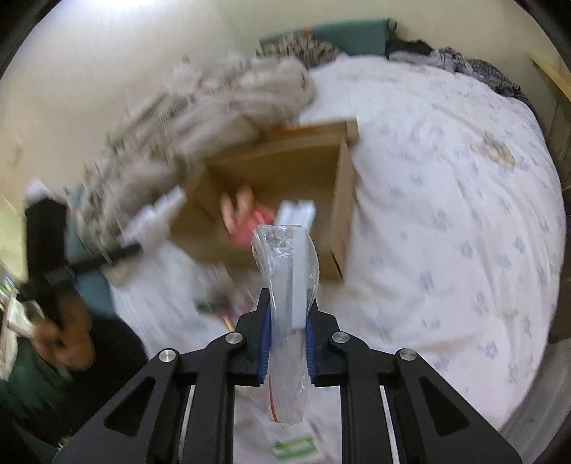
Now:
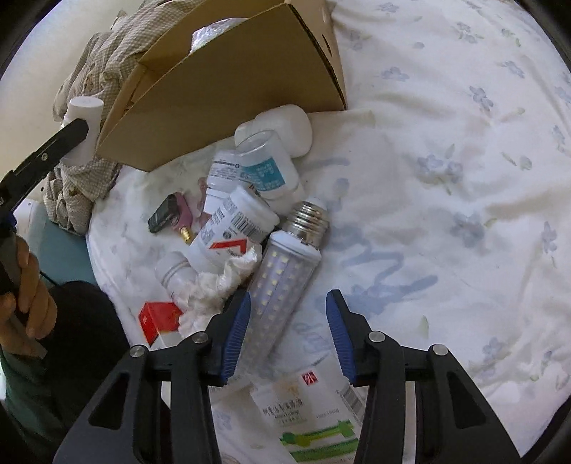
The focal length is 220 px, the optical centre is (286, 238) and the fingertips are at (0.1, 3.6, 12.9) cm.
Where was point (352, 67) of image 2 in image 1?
[354, 250]
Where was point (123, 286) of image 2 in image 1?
[153, 332]
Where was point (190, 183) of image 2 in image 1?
[235, 289]
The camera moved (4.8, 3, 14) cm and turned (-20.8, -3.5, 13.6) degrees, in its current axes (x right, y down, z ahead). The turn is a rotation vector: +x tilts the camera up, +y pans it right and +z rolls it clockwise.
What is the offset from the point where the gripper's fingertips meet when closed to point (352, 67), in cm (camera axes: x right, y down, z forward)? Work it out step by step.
In image 1: (354, 250)
Lens distortion: too large to triangulate
Depth by eye ≈ 13.6 cm
Right of the camera ≈ 5.5 cm
Down from the camera ≈ -14.3 cm
From the fingertips = (right, down, depth) − fingertips = (5.5, -14.3, 13.6) − (0.1, 3.6, 12.9) = (5.4, -17.9, 0.7) cm
Between the fingers? no
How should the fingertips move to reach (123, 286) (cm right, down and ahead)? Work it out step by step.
In image 1: (153, 332)
Lens distortion: too large to triangulate
Depth by eye ≈ 24.9 cm
Right of the camera ≈ -23.8 cm
Down from the camera ≈ 6.9 cm
From the fingertips = (right, down, depth) − fingertips = (-23.8, 6.9, 24.9) − (0.1, 3.6, 12.9) = (-23.9, 3.3, 12.0) cm
Between the fingers? no
